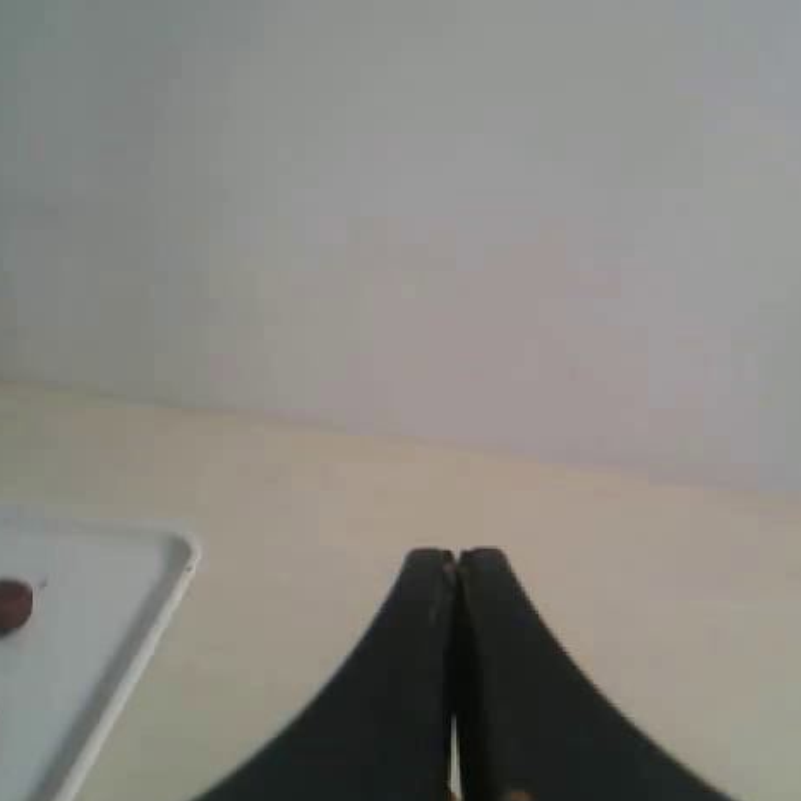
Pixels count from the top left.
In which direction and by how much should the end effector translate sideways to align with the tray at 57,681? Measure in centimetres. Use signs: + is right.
-18
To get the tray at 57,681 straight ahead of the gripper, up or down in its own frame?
down
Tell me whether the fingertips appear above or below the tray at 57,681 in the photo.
above
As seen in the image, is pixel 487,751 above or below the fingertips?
below
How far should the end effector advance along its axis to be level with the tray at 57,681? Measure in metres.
0.22
